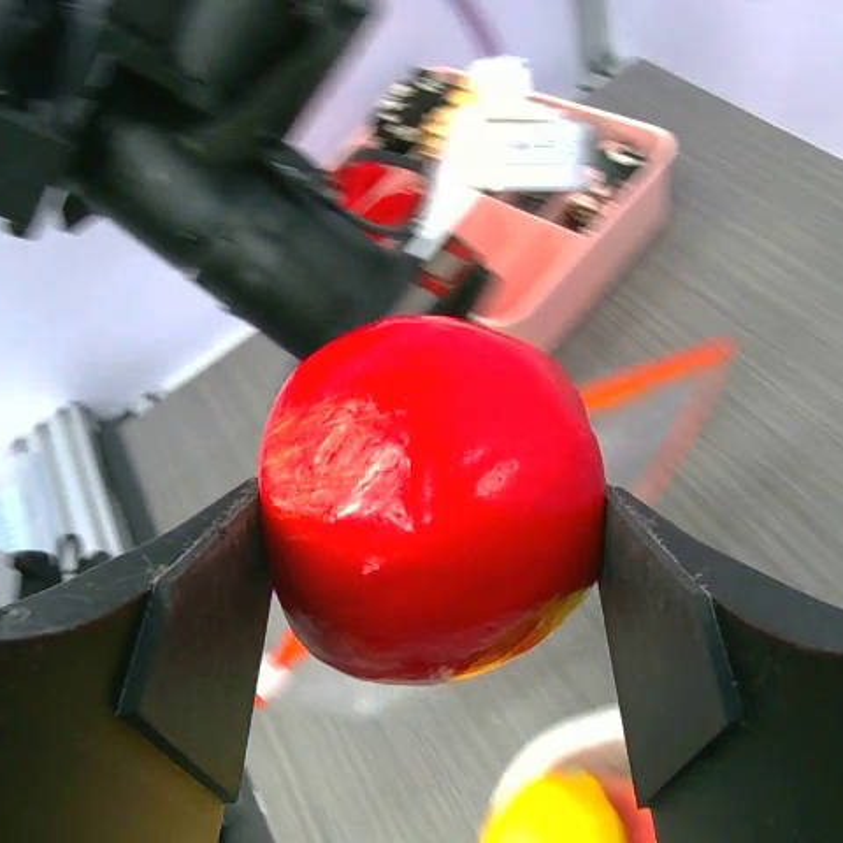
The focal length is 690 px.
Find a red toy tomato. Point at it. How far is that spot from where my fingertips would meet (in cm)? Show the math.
Where the fingertips would meet: pixel (439, 504), depth: about 14.9 cm
Red toy tomato: pixel (432, 475), depth: about 11.8 cm
Ahead = object depth - fingertip depth = 11.8 - 14.9 = -3.1 cm
Right of the fingertips: about -0.1 cm
Down from the fingertips: about -0.9 cm
Straight-line distance = sqrt(ahead^2 + right^2 + down^2) = sqrt((-3.1)^2 + (-0.1)^2 + (-0.9)^2) = 3.2 cm
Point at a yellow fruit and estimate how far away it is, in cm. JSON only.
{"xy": [564, 806], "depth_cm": 31.8}
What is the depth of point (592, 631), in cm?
47.5
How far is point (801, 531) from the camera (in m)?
0.47
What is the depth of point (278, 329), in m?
0.25
